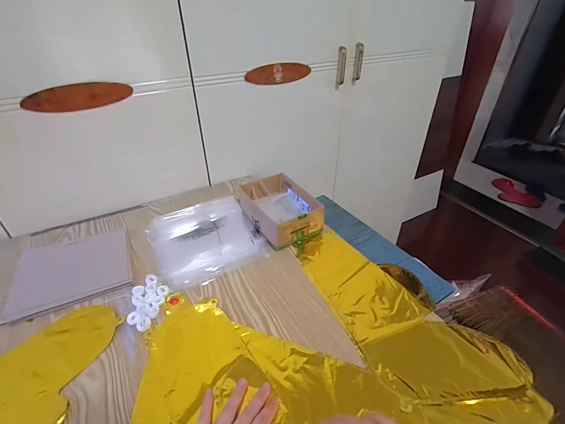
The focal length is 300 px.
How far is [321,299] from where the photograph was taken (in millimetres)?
532

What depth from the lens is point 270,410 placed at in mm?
375

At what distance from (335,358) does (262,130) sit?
2.225 feet

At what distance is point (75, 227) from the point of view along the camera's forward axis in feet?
2.332

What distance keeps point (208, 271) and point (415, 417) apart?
40.5 cm

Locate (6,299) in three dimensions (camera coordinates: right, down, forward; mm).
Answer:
(-484, 154, 526)

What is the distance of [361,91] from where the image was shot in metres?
1.492

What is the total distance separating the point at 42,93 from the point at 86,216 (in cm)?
29.4

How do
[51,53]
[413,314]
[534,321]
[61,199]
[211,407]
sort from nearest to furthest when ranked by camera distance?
[211,407]
[413,314]
[51,53]
[61,199]
[534,321]

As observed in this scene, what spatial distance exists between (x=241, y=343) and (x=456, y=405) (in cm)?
30.4

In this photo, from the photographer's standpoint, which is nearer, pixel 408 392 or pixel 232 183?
pixel 408 392

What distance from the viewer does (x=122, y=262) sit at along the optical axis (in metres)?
0.634

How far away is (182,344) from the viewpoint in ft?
1.515

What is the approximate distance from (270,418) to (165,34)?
74.1cm

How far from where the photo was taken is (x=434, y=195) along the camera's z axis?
2280mm

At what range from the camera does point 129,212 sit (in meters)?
0.760

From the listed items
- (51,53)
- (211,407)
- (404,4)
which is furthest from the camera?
(404,4)

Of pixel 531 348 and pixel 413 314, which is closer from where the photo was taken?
pixel 413 314

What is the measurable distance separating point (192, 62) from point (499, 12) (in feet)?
7.274

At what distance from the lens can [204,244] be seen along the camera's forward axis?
657 mm

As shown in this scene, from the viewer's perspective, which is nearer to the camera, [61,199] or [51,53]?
[51,53]

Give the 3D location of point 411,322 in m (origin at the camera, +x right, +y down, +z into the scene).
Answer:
(0.208, 0.179, 0.485)

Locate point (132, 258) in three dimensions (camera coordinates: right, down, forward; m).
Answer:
(-0.313, 0.097, 0.623)
